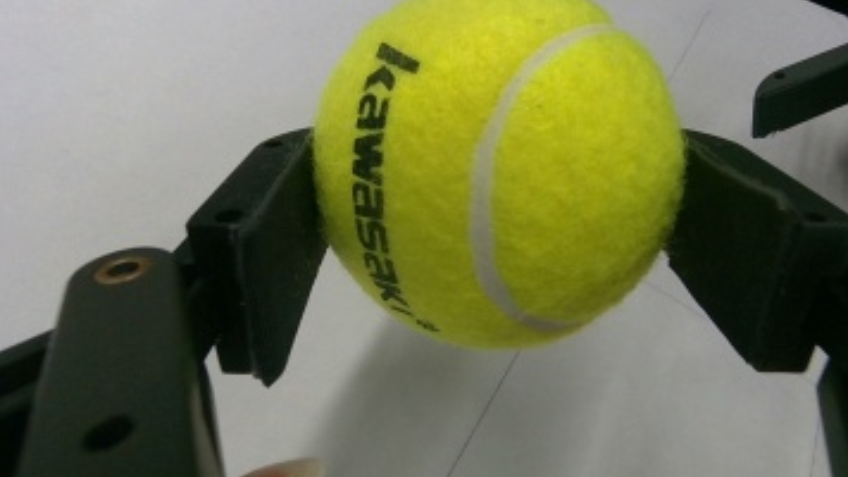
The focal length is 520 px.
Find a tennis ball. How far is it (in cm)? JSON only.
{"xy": [499, 141], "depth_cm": 6.4}
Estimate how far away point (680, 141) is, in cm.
7.8
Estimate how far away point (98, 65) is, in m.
0.199
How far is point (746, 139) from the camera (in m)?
0.237
